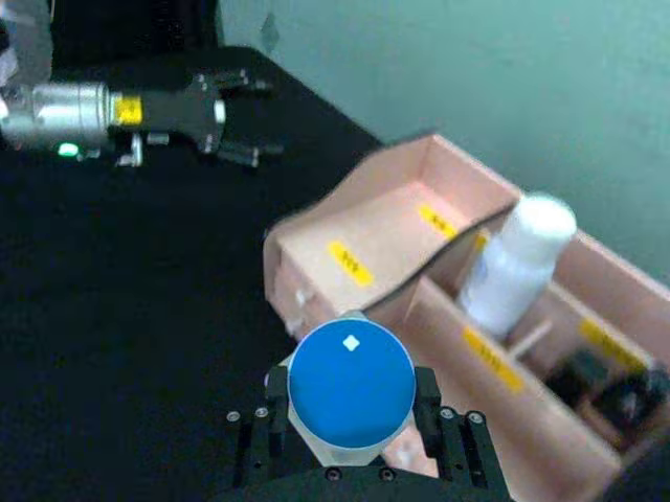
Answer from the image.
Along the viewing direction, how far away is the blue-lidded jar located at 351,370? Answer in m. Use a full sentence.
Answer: The depth of the blue-lidded jar located at 351,370 is 0.153 m.
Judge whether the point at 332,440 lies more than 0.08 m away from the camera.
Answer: yes
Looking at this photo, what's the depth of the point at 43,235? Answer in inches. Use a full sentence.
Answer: The distance from the camera to the point at 43,235 is 17.0 in.
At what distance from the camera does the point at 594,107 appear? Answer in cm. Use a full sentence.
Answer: From where the picture was taken, the point at 594,107 is about 38.2 cm away.
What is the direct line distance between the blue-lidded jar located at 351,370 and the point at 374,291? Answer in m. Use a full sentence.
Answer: A straight line from the blue-lidded jar located at 351,370 to the point at 374,291 would be 0.172 m long.
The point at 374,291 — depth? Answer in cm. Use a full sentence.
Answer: The camera sees the point at 374,291 at a depth of 32.3 cm.
